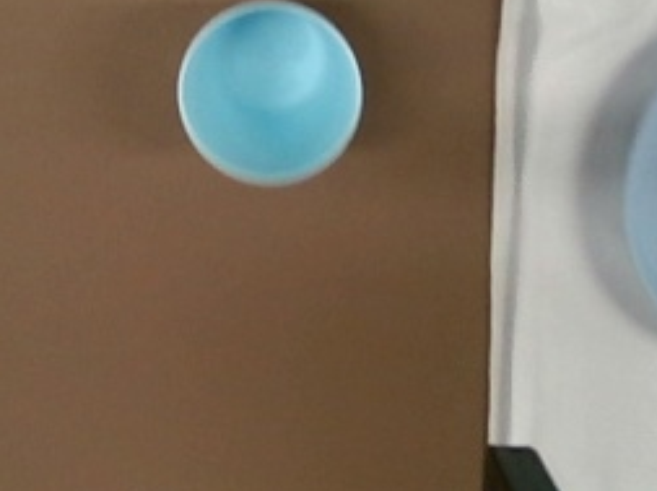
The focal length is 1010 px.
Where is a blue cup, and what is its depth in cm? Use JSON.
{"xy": [268, 79], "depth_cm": 48.2}
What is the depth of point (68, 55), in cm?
49.7
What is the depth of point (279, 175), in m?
0.435
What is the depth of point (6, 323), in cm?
53.1
